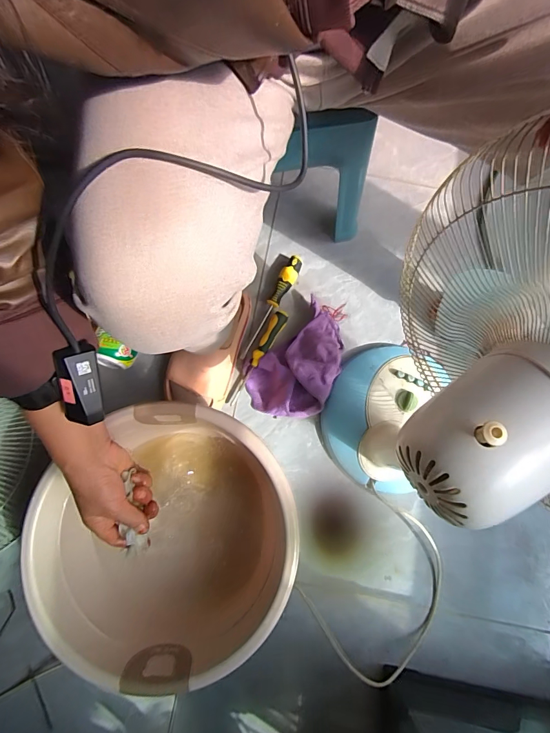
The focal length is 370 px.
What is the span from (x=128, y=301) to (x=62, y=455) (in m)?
0.232

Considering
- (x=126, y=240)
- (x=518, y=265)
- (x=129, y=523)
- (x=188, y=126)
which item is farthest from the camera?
(x=129, y=523)

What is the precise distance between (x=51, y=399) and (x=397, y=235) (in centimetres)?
67.8

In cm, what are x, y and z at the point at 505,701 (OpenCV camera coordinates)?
(37.8, 55.1, 60.7)

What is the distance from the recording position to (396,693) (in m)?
0.588

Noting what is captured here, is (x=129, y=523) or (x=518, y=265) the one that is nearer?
(x=518, y=265)

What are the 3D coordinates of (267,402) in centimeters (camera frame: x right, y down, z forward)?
(-1.3, 6.5, 66.7)

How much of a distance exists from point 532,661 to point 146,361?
2.769 feet

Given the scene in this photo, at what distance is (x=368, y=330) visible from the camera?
71.0 cm

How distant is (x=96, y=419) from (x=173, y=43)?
289mm

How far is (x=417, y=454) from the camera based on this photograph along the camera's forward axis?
29.1 cm

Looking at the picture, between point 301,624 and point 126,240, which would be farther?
point 301,624

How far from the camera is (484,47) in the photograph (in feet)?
1.051

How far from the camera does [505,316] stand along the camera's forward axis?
37.3 centimetres

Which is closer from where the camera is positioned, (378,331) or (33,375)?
(33,375)

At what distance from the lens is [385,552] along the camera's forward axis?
0.655 m

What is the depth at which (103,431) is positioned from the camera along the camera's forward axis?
1.365ft

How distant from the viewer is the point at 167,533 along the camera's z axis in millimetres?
630

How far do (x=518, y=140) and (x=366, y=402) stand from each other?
16.34 inches

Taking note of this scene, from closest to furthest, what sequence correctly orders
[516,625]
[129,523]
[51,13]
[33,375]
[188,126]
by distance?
[51,13]
[188,126]
[33,375]
[129,523]
[516,625]

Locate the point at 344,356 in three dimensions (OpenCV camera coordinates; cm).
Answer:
(13.0, -1.9, 69.4)

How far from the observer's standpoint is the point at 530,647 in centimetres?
61.1
